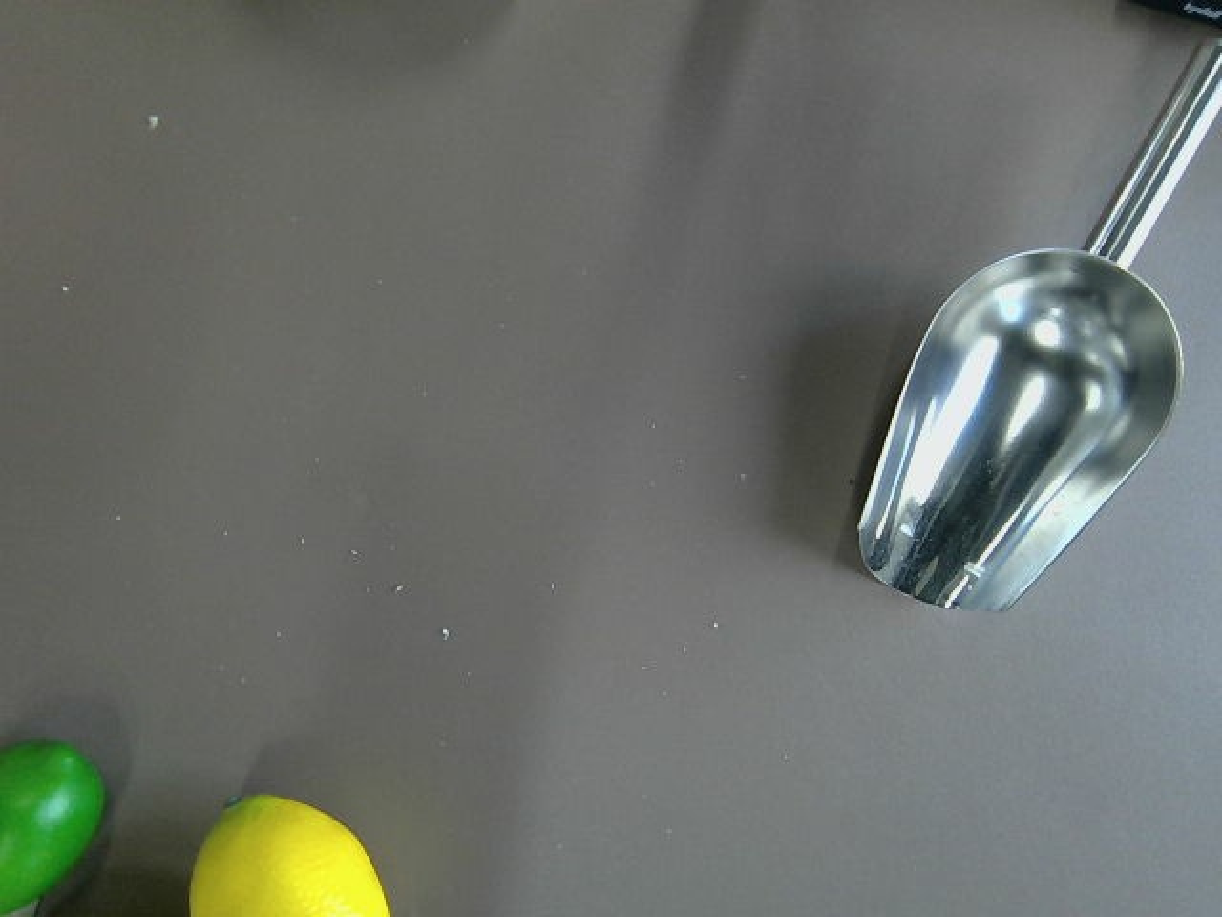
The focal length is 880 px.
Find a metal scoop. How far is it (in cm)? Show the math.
Position in the image: (1041, 386)
Opposite edges: (996, 264), (1169, 414)
Span in the image = √((1169 - 996)² + (414 - 264)²) = 229 px
Actual span ≈ 8.8 cm
Distance from the camera = focal length · actual span / span in the image = 880 · 8.8 / 229 = 33.8 cm
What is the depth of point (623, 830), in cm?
37.1
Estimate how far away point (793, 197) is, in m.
0.383
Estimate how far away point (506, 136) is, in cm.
38.5
